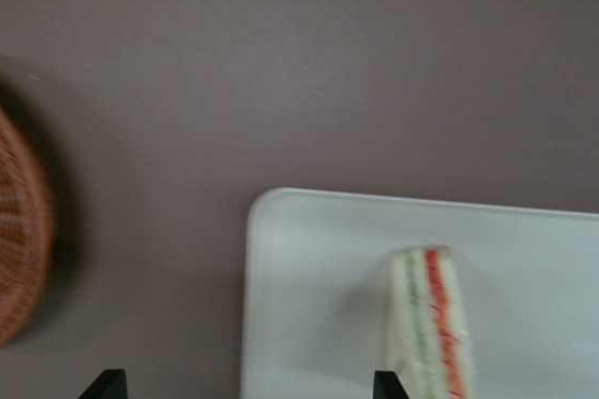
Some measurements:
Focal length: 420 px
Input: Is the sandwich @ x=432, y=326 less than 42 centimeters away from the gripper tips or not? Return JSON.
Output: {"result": true}
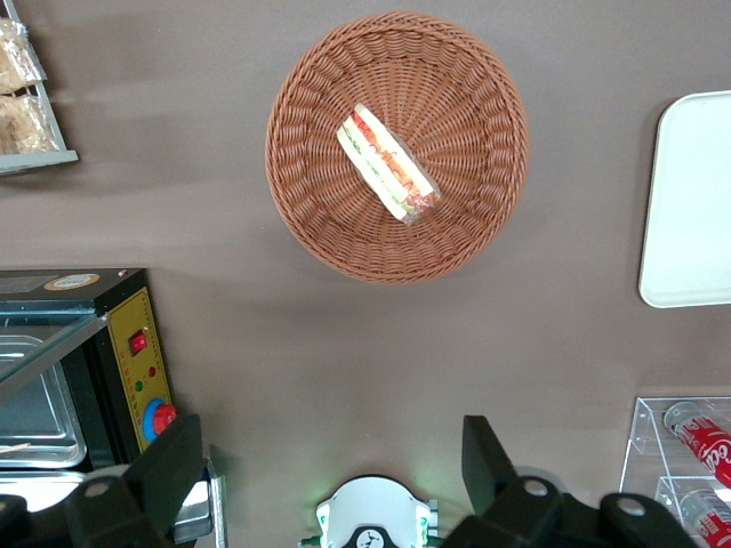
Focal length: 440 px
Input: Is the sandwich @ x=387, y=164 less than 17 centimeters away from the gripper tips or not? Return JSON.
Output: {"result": false}
